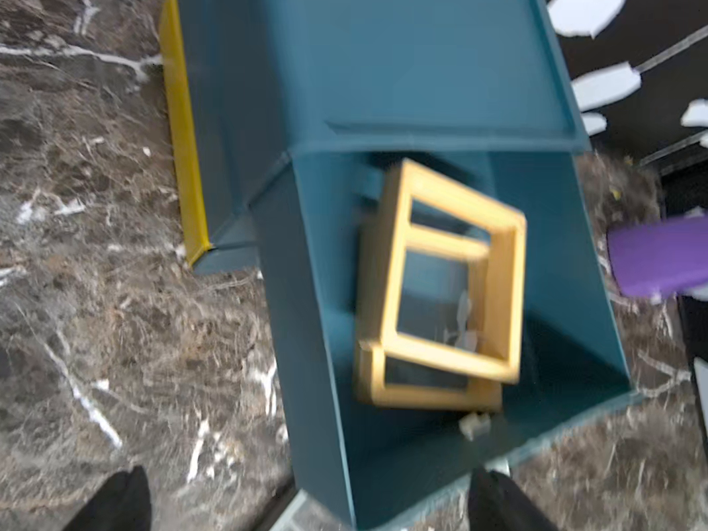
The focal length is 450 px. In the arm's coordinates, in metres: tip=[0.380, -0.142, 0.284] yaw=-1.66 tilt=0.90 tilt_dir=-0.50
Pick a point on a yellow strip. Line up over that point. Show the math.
Yellow strip: pixel (194, 230)
Where the gripper would land: (150, 430)
Error right in the image ≈ 0.008 m
Error up in the image ≈ 0.125 m
Image right, in the arm's axes = (cos(yaw), sin(yaw)) = (cos(-1.66), sin(-1.66)) = (-0.089, -0.996)
Image up, in the arm's axes = (-sin(yaw), cos(yaw)) = (0.996, -0.089)
Move = error right × image right + error up × image up = 0.008 × (-0.089, -0.996) + 0.125 × (0.996, -0.089) = (0.124, -0.019) m
Target = tip + move = (0.380, -0.142) + (0.124, -0.019) = (0.504, -0.161) m
Distance to move = √(0.124² + (-0.019)²) = 0.125 m
Lined up before moving (within 0.02 m)? 0.125 ≥ 0.02, so no
